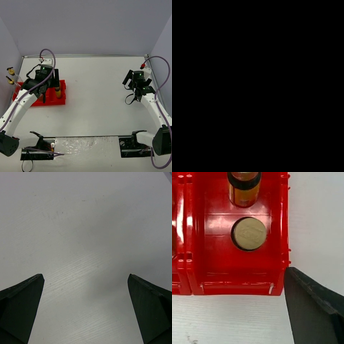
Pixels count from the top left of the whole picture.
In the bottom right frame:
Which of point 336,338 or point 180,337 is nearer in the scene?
point 336,338

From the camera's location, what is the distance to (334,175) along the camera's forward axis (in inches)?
14.60

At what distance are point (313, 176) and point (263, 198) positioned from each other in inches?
3.15

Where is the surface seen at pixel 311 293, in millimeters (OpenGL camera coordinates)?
(21, -14, -102)

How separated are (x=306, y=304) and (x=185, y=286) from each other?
24.0 centimetres

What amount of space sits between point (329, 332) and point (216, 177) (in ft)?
0.994

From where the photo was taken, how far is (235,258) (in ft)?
1.197

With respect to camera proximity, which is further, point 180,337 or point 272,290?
point 180,337

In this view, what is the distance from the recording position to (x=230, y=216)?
1.186 ft

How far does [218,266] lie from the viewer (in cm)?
36.3

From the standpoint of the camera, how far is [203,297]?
369 millimetres

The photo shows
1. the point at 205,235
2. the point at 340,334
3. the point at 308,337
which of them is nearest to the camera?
the point at 340,334

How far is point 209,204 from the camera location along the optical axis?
357 mm

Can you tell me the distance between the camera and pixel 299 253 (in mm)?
374

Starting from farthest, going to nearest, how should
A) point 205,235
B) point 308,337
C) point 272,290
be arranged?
point 205,235 > point 272,290 > point 308,337

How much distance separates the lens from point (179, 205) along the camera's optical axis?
0.284 meters

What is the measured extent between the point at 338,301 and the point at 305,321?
2.1 centimetres

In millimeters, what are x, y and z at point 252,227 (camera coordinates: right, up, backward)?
(-5, 27, -217)

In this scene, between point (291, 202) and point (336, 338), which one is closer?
point (336, 338)

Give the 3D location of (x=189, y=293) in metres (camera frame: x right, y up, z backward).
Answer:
(-0.090, -0.046, -0.329)

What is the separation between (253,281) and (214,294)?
0.054 meters

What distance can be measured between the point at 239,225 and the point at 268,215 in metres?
0.156

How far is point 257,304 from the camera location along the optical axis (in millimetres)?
374
